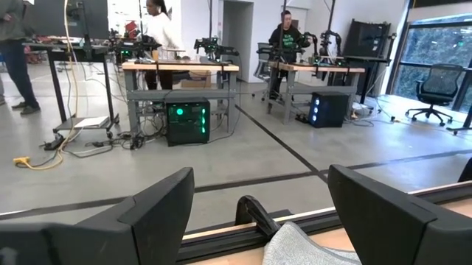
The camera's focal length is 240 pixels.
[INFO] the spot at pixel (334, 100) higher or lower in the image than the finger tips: higher
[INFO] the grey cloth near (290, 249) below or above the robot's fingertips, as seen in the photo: below
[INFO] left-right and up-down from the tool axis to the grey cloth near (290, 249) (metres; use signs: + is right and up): (0.051, -0.167)
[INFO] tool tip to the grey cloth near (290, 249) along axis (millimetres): 120
